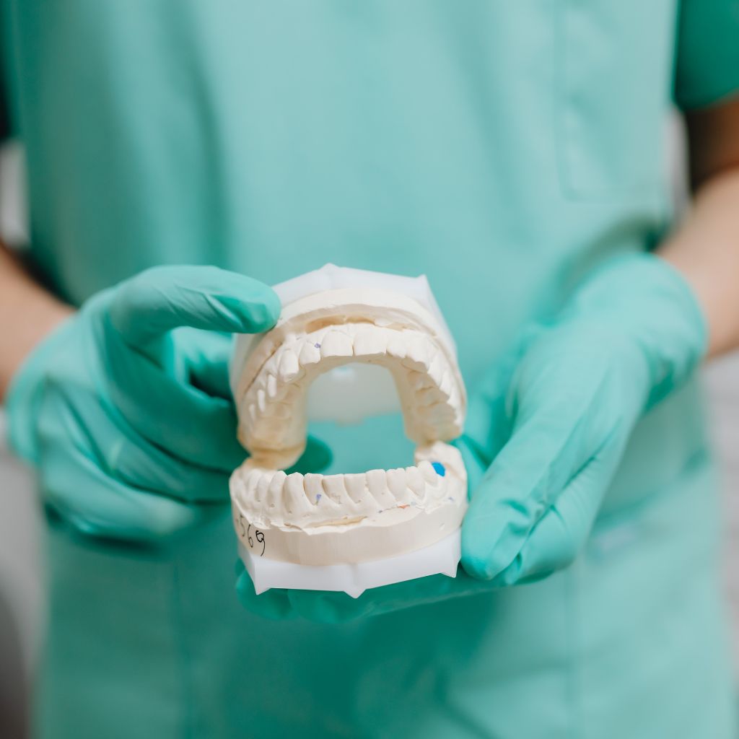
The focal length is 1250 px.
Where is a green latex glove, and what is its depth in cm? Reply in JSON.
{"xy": [548, 435], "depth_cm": 38.1}
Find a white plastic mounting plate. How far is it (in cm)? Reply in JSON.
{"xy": [354, 574], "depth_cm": 35.8}
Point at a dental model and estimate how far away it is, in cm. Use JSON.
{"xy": [348, 500], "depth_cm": 36.3}
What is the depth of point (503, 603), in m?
0.441
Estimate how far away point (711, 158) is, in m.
0.531
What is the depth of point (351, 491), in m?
0.364
